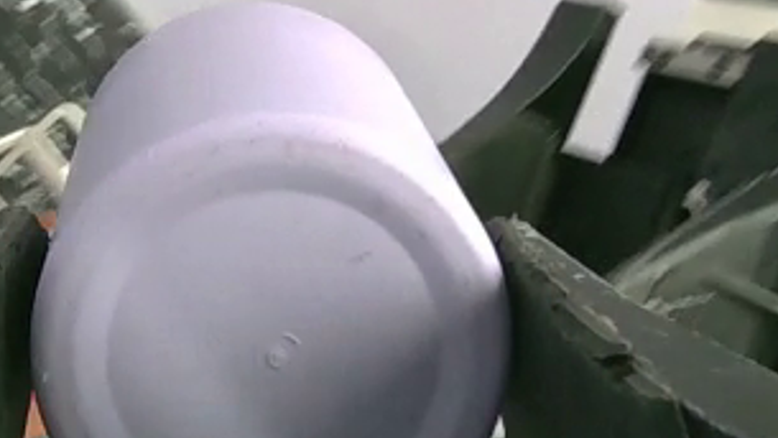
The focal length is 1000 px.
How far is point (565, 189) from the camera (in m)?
0.334
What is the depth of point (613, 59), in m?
0.783
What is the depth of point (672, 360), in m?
0.090
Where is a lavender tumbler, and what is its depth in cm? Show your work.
Location: (271, 314)
Edges: (55, 238), (507, 354)
Size in the image = √((507 - 55)² + (354 - 238)²) = 467 px
True size ≈ 5.6 cm
Distance from the camera = focal length × true size / size in the image = 1000 × 5.6 / 467 = 12.0 cm
